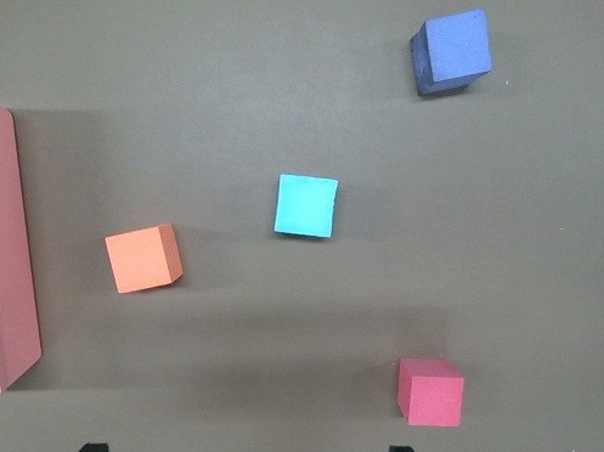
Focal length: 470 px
In this photo, the way the block located at column 451, row 45 must go, left or right, to reach the sky-blue foam cube located at column 305, row 197 is left.
Looking at the image, the block located at column 451, row 45 is positioned relative to the sky-blue foam cube located at column 305, row 197 in this vertical direction: up.
